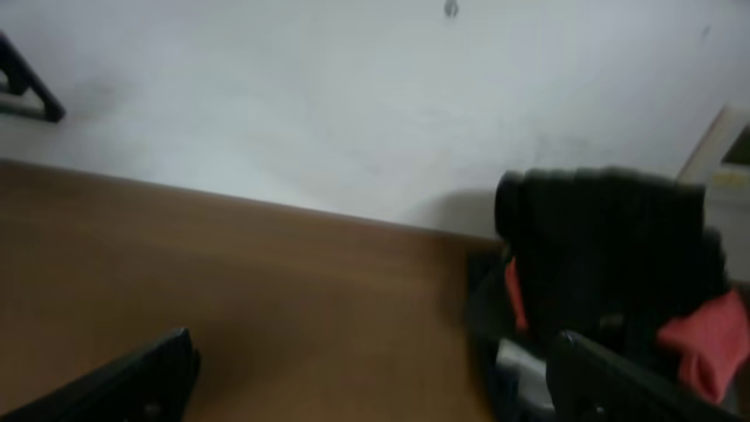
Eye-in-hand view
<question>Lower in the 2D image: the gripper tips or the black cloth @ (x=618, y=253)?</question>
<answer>The gripper tips are lower in the 2D image.</answer>
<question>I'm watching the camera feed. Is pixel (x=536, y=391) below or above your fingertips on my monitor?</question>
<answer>Pixel (x=536, y=391) appears below the fingertips in the photo.</answer>
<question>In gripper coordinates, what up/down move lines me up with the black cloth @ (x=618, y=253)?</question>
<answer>Go 10.3 centimetres down.</answer>
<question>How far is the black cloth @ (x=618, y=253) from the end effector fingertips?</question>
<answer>I'd put it at 32.4 centimetres.</answer>
